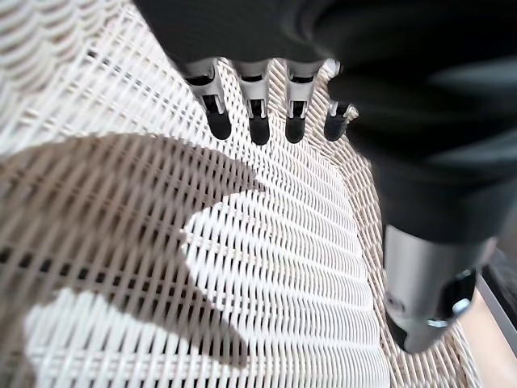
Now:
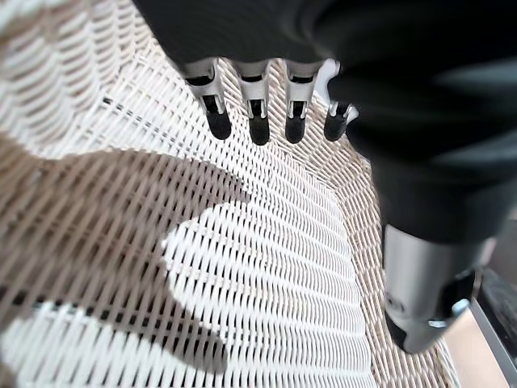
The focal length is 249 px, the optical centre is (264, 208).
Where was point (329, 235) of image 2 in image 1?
[334, 211]
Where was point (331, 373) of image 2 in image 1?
[340, 345]
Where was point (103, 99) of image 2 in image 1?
[88, 53]
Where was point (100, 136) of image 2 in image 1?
[86, 91]
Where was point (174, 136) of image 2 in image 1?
[167, 97]
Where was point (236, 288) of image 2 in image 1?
[240, 258]
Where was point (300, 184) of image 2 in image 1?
[303, 158]
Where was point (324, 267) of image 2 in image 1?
[330, 241]
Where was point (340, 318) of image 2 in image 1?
[348, 292]
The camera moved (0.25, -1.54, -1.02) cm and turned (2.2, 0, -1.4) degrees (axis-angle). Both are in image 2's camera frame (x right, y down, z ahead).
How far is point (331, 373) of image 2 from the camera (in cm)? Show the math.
Same point in image 1: (340, 345)
Lens distortion: small
Without the rotation = (340, 345) rotated by (-2.2, 0, 1.4) degrees = (338, 360)
Disparity in y = 360 - 373 = -13 px
Pixels from centre = 360 - 208 = 152 px
Depth = (focal length × move down - pixels from centre × move ahead) / disparity = (249 × (-1.54) - 152 × (-1.02)) / (-13) = (-383.46 - (-155.04)) / (-13) = -228.42 / (-13) = 17.6 cm
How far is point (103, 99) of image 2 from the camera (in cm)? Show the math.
Same point in image 1: (88, 53)
Lens distortion: small
Without the rotation = (88, 53) rotated by (-2.2, 0, 1.4) degrees = (96, 62)
Disparity in y = 62 - 99 = -37 px
Pixels from centre = 62 - 208 = -146 px
Depth = (focal length × move down - pixels from centre × move ahead) / disparity = (249 × (-1.54) - (-146) × (-1.02)) / (-37) = (-383.46 - 148.92) / (-37) = -532.38 / (-37) = 14.4 cm
